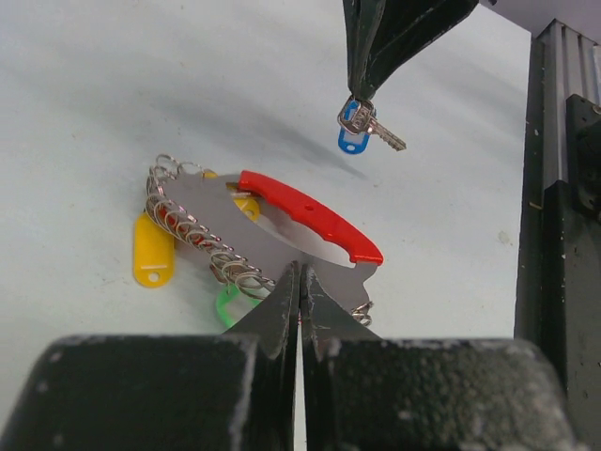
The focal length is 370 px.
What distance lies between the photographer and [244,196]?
24.7cm

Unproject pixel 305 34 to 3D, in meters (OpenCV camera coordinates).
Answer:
(0.002, -0.200, 0.375)

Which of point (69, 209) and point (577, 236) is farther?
point (577, 236)

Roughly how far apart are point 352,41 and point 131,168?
0.529 feet

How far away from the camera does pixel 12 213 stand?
0.684 feet

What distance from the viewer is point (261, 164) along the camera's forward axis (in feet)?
0.905

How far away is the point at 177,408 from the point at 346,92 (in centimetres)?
35.2

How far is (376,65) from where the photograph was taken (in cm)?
21.8

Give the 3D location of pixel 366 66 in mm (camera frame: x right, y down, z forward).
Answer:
(37, -95, 214)

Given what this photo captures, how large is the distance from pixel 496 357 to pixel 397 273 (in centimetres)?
23.6

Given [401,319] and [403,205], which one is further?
[403,205]

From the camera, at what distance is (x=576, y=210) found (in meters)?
0.356

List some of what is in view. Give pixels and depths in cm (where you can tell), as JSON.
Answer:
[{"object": "blue tag", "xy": [351, 141], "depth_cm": 26.9}, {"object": "keyring", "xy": [282, 221]}, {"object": "yellow tag", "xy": [153, 252], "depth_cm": 21.8}]

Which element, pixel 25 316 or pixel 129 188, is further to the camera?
pixel 129 188

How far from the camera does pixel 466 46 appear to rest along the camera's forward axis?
0.462m

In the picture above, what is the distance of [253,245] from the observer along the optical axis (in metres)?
0.199

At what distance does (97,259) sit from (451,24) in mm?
238

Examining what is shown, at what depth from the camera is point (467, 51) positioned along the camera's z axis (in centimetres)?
45.7
